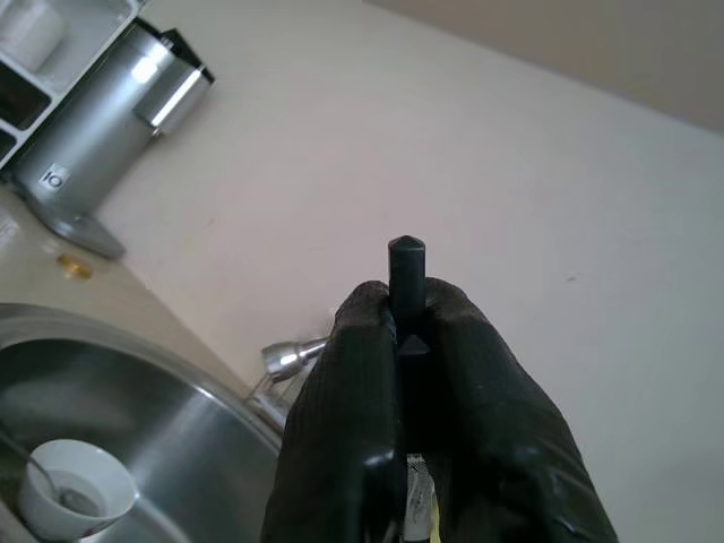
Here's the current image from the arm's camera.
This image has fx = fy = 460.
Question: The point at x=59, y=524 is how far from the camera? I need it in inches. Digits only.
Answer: 17.7

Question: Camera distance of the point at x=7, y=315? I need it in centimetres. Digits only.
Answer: 41.9

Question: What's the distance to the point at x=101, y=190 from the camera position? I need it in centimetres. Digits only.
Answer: 89.5

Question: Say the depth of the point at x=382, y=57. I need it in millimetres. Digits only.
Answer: 883

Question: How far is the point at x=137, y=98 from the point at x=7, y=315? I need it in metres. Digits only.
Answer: 0.565

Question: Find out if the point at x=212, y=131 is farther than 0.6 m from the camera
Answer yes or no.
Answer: yes

